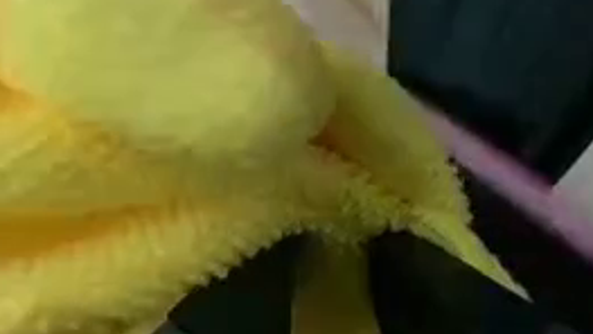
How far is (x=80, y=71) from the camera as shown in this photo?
10.6 centimetres

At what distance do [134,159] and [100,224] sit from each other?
11mm

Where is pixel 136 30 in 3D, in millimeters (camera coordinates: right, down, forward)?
(-23, -20, 104)

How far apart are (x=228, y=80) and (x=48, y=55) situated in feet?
0.094

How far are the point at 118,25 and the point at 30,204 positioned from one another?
0.095ft

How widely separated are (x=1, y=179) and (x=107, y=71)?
0.022 meters

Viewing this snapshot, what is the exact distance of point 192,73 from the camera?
103 mm

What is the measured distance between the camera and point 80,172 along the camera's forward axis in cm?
10.5

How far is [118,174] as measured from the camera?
0.348 feet

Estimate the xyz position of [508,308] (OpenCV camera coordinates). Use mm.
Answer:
(22, 15, 79)

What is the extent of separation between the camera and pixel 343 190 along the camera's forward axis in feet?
0.362

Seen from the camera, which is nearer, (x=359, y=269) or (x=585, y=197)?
(x=359, y=269)

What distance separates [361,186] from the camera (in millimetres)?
111

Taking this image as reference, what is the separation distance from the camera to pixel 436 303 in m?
0.080

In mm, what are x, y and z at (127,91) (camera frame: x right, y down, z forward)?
(-25, -11, 105)

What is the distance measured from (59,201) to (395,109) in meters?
0.051

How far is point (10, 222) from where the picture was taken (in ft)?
0.348

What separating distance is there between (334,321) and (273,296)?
27mm

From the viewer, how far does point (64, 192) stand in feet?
0.345
